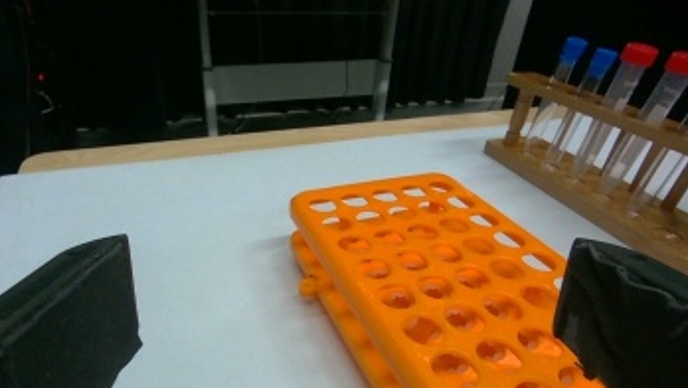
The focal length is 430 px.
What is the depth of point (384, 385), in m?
0.195
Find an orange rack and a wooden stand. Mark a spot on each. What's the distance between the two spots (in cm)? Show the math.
Orange rack: pixel (433, 280), depth: about 21.8 cm
Wooden stand: pixel (679, 238), depth: about 31.9 cm
Gap in the image plane: about 21.6 cm
Depth gap = 31.9 - 21.8 = 10.1 cm
Straight-line distance = sqrt(gap in the image plane^2 + depth gap^2) = sqrt(21.6^2 + 10.1^2) = 23.8 cm
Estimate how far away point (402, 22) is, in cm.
222.9
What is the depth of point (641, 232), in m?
0.324
